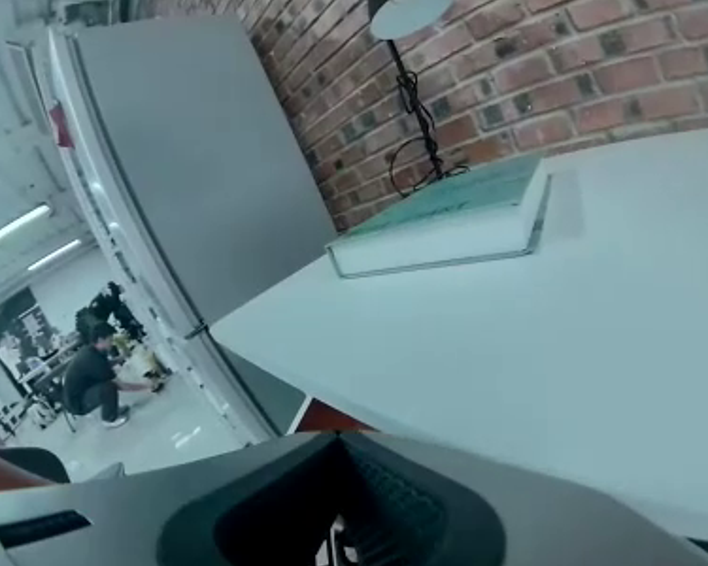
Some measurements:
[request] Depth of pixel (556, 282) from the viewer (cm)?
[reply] Somewhere near 12.6 cm.
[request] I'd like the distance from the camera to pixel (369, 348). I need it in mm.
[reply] That's 149 mm.
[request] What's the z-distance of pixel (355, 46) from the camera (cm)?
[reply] Depth: 59.8 cm.
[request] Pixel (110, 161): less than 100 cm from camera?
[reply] yep
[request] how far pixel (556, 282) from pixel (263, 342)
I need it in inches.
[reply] Roughly 7.8 in.
